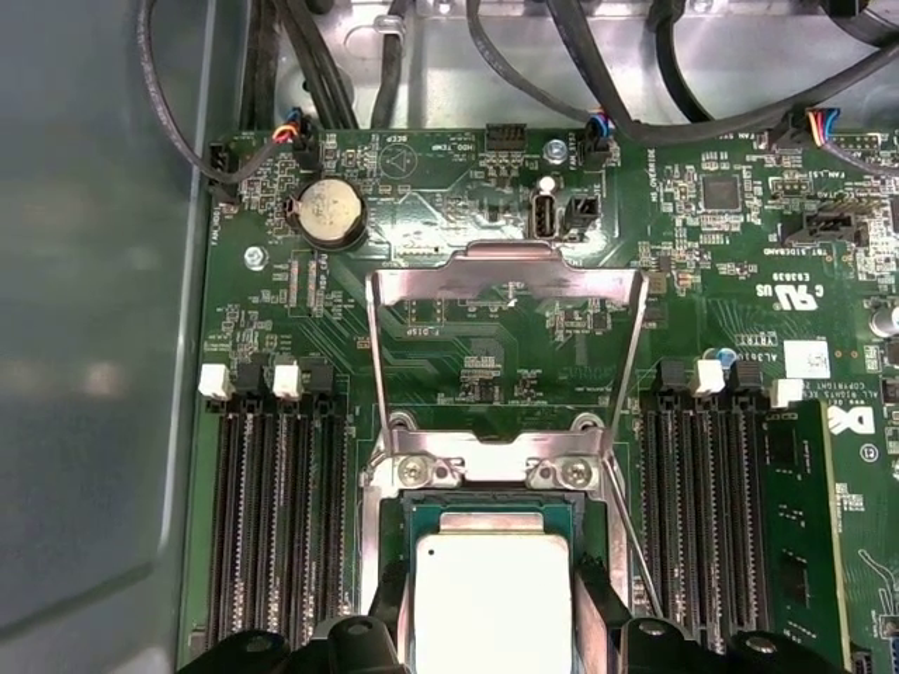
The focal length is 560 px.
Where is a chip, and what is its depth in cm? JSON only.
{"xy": [719, 188], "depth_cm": 17.4}
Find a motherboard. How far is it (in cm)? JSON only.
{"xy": [753, 407], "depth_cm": 15.3}
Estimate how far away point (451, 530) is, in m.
0.152
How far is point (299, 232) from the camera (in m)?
0.174
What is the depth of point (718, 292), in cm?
17.0
